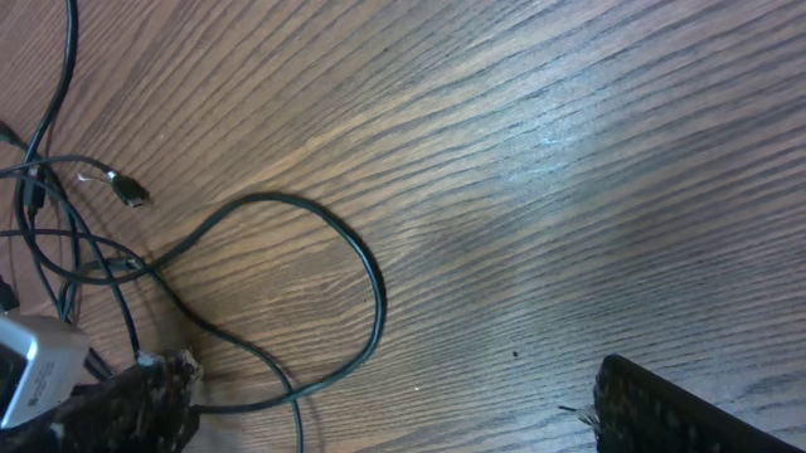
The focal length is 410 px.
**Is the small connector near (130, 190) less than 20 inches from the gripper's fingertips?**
Yes

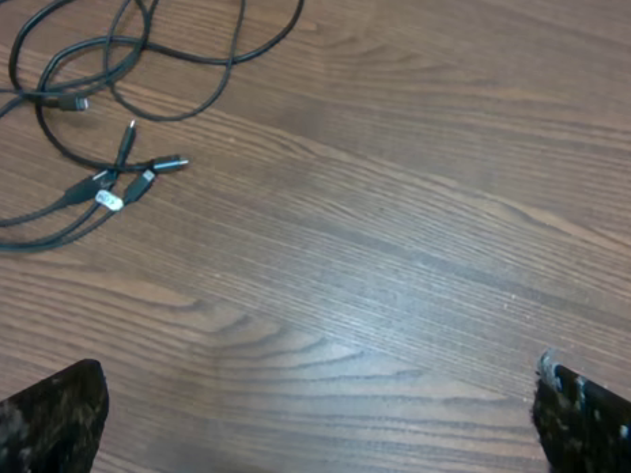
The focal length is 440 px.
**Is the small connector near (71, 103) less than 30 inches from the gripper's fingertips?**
Yes

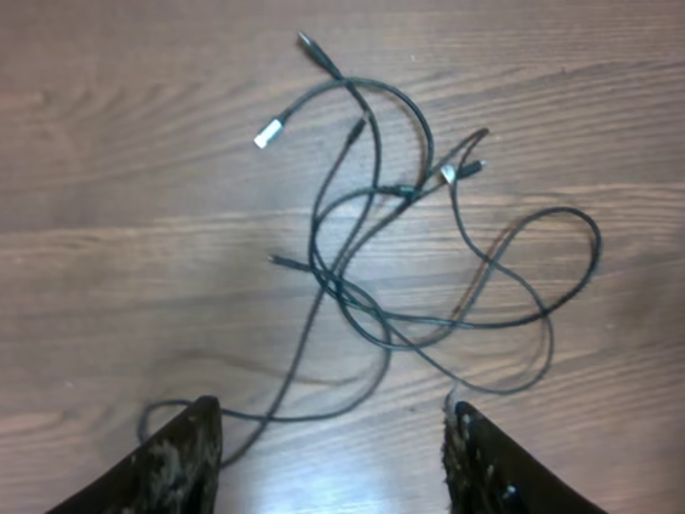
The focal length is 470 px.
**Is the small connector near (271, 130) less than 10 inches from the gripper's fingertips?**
No

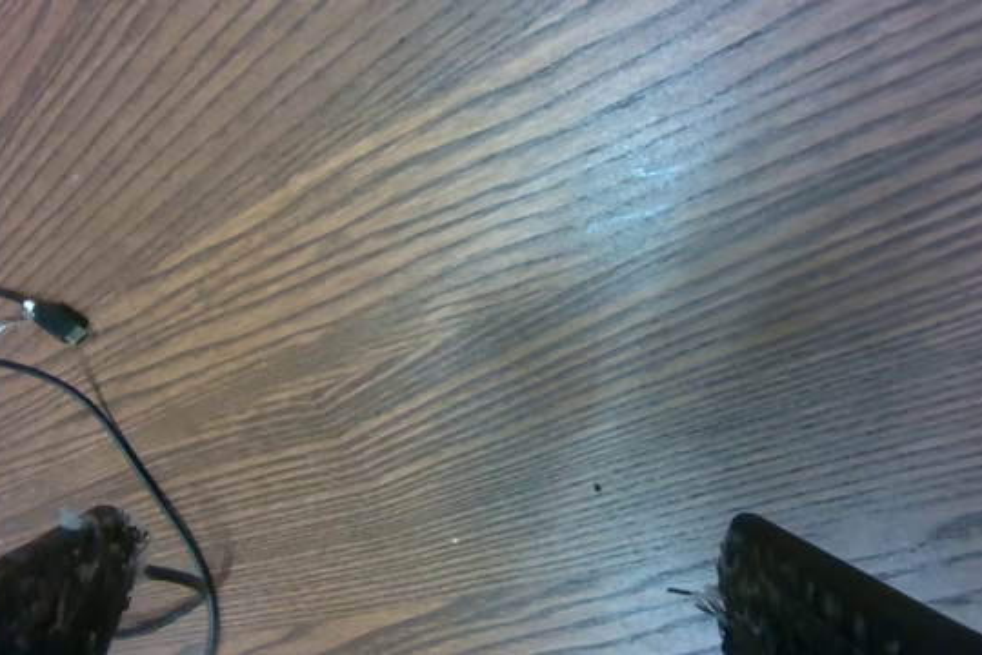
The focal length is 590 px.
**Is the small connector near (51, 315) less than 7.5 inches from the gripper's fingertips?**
No

